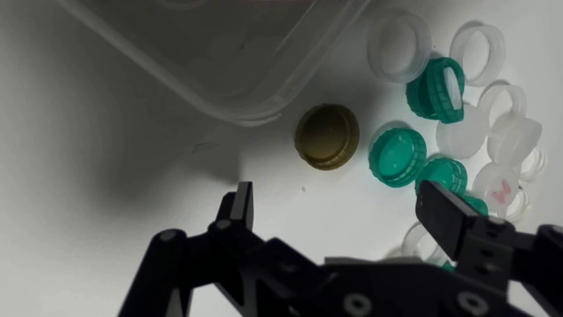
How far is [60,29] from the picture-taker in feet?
0.43

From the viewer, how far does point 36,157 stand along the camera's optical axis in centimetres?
14.0

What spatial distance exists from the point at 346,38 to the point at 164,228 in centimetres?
15.1

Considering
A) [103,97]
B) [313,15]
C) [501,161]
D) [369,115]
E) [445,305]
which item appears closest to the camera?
[445,305]

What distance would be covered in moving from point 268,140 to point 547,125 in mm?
249

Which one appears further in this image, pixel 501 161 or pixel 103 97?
pixel 501 161

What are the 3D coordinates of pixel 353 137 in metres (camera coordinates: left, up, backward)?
(-0.049, 0.013, -0.192)

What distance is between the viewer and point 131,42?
0.14m

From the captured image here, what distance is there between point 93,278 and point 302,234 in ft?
0.40

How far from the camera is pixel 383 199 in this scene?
0.21 metres

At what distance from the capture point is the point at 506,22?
0.704 ft

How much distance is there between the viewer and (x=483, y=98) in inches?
8.82

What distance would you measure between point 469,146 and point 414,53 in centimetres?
8.4

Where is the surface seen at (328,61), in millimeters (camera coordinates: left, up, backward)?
(-30, 56, -176)

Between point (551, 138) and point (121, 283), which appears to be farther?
point (551, 138)

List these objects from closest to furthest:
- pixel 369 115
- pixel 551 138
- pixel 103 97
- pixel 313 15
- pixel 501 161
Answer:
pixel 103 97, pixel 313 15, pixel 369 115, pixel 501 161, pixel 551 138

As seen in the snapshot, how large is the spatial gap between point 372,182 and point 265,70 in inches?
4.19

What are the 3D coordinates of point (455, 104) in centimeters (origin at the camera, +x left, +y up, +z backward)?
(-11.1, 3.3, -18.8)

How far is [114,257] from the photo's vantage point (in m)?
0.16

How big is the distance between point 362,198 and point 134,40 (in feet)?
0.54

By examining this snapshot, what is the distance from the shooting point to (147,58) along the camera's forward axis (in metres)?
0.14

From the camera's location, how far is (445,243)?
5.30 inches
